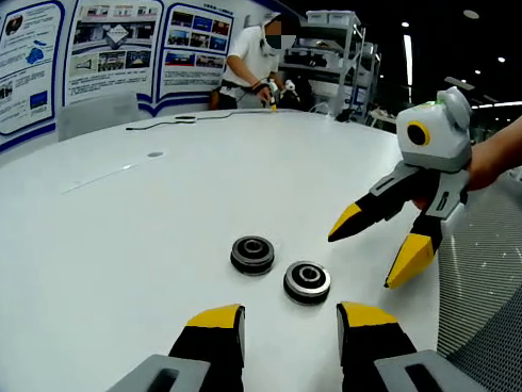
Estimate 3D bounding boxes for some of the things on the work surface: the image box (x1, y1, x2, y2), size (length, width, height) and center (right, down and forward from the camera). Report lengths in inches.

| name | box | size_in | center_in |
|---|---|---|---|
| black metal bearing | [283, 261, 330, 305] | [1.6, 1.5, 0.8] | [1.6, 3.2, 7.5] |
| black metal bearing | [230, 235, 274, 276] | [1.6, 1.5, 0.8] | [-0.4, 2.4, 8.7] |

